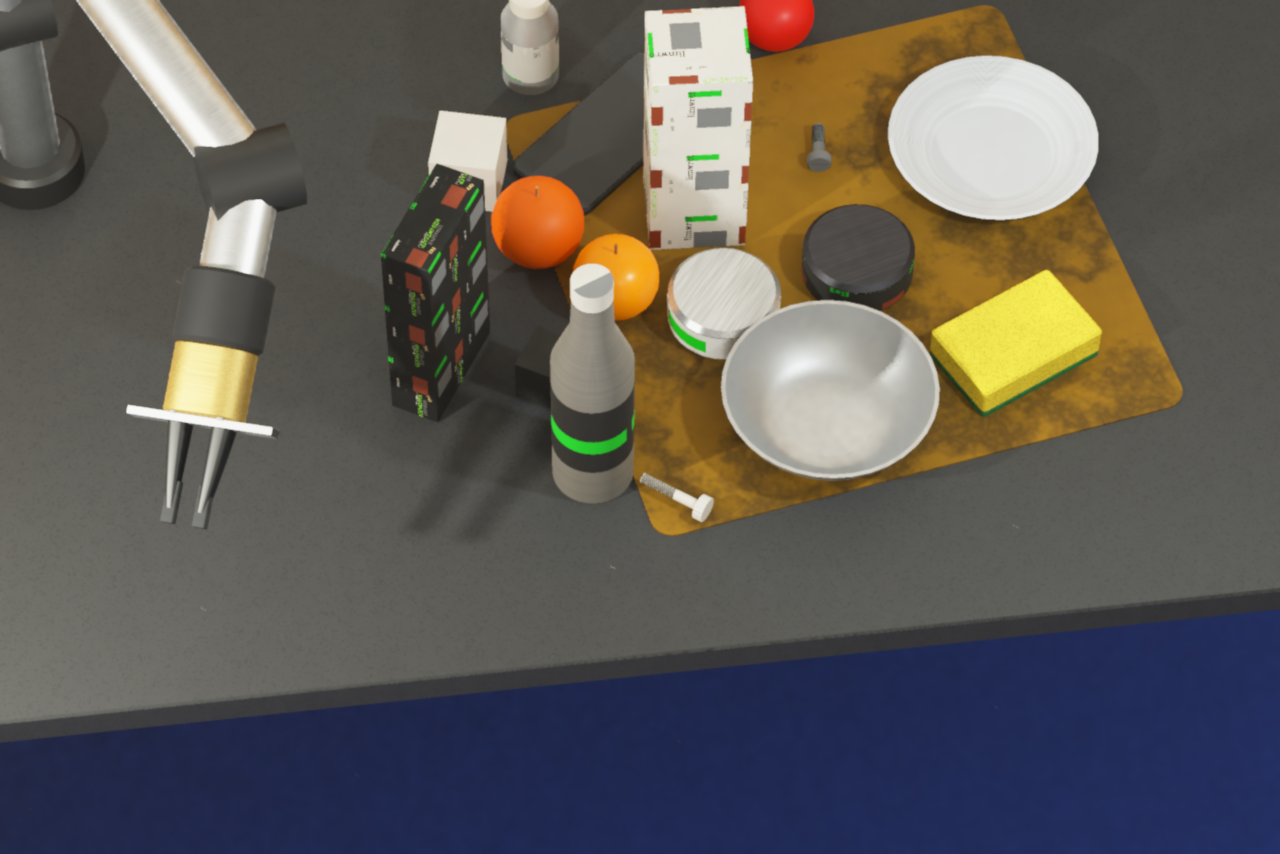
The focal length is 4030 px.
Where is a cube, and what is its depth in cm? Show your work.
Location: (472, 149)
Edge pixels: (431, 151), (505, 166)
Size in pixels = √((505 − 431)² + (166 − 151)²) = 76 px
True size ≈ 5.7 cm
Distance = focal length × true size / size in pixels = 4030 × 5.7 / 76 = 302.2 cm
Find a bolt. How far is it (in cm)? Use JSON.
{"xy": [819, 153], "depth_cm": 312.5}
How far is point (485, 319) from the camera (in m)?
3.024
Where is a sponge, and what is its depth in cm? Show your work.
Location: (1015, 343)
Edge pixels: (949, 378), (1080, 307)
Size in pixels = √((1080 − 949)² + (378 − 307)²) = 149 px
True size ≈ 11.4 cm
Distance = focal length × true size / size in pixels = 4030 × 11.4 / 149 = 308.3 cm
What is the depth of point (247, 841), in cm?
355.4
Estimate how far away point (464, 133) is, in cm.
309.4
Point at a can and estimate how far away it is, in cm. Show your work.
Location: (719, 299)
Edge pixels: (676, 337), (759, 258)
Size in pixels = √((759 − 676)² + (337 − 258)²) = 115 px
True size ≈ 8.9 cm
Distance = focal length × true size / size in pixels = 4030 × 8.9 / 115 = 311.9 cm
